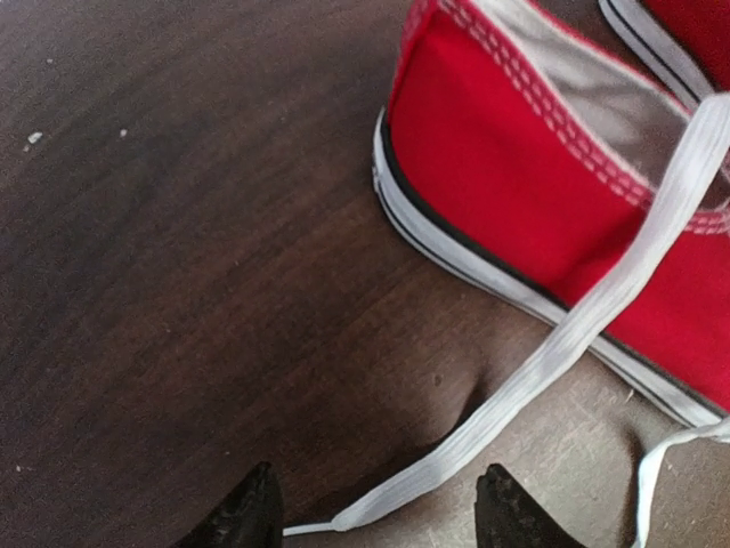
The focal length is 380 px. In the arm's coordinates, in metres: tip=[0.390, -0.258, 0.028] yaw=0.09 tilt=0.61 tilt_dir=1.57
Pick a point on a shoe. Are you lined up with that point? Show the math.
Shoe: at (522, 147)
Going straight down, the gripper lands at: (375, 465)
Offset right in the image ≈ 0.026 m
Offset up in the image ≈ 0.075 m
Image right, in the arm's axes = (cos(yaw), sin(yaw)) = (cos(0.09), sin(0.09)) = (0.996, 0.090)
Image up, in the arm's axes = (-sin(yaw), cos(yaw)) = (-0.090, 0.996)
Move = offset right × image right + offset up × image up = 0.026 × (0.996, 0.090) + 0.075 × (-0.090, 0.996) = (0.019, 0.077) m
Goal = tip + move = (0.390, -0.258) + (0.019, 0.077) = (0.409, -0.181) m
Length of the move = √(0.019² + 0.077²) = 0.079 m
Lined up (within 0.02 m)? 0.079 ≥ 0.02, so no
